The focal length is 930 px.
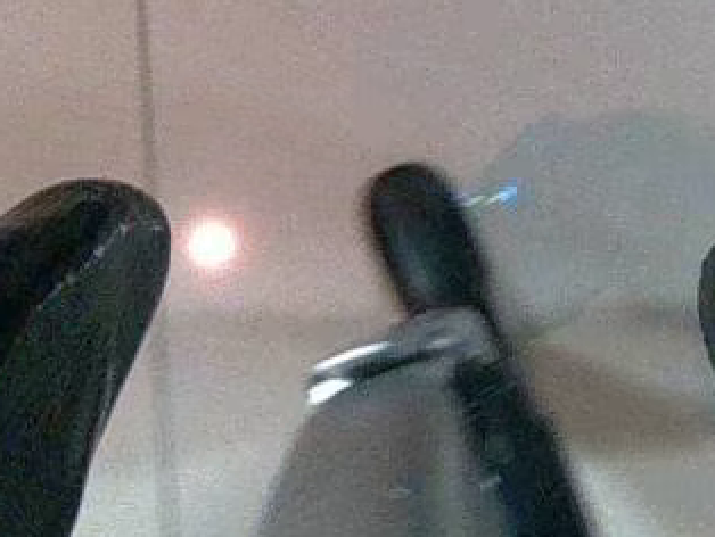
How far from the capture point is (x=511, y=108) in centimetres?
63.8

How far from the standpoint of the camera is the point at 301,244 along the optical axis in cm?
67.2

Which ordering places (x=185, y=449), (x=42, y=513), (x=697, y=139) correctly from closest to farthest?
(x=42, y=513) < (x=697, y=139) < (x=185, y=449)

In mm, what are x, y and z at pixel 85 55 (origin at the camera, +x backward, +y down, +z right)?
(-655, -153, -196)

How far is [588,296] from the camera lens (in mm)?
662

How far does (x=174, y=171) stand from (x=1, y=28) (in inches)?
6.41

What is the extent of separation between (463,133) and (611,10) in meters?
0.131

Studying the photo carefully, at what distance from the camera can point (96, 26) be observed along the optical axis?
650mm

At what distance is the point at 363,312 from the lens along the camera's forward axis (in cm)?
67.7

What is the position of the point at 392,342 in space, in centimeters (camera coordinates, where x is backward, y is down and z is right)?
(-36.1, 2.9, 1.3)

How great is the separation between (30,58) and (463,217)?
0.332m

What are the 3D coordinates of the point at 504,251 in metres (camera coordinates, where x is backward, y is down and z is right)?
(-0.661, -0.012, 0.104)

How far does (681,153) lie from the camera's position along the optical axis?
2.078 ft

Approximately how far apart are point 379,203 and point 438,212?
42mm

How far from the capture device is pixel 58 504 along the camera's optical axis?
83 mm

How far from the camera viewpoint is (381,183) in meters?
0.645

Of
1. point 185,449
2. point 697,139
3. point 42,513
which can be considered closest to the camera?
point 42,513

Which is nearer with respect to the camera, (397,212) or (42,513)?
(42,513)

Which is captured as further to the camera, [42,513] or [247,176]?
[247,176]

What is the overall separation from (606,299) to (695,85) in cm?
16.1

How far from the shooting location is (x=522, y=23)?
0.624 meters

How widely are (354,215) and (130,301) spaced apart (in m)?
0.568

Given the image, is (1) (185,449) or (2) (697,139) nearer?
(2) (697,139)
